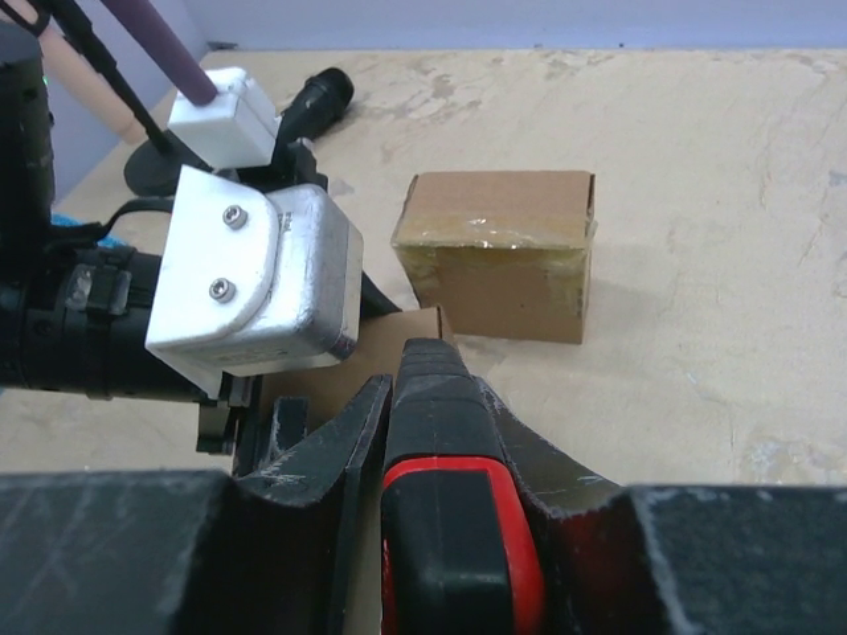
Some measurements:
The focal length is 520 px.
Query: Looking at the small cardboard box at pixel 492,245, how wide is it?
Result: 11.0 cm
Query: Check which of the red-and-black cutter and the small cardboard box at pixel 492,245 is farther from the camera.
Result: the small cardboard box
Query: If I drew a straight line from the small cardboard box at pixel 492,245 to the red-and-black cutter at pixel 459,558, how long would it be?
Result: 24.0 cm
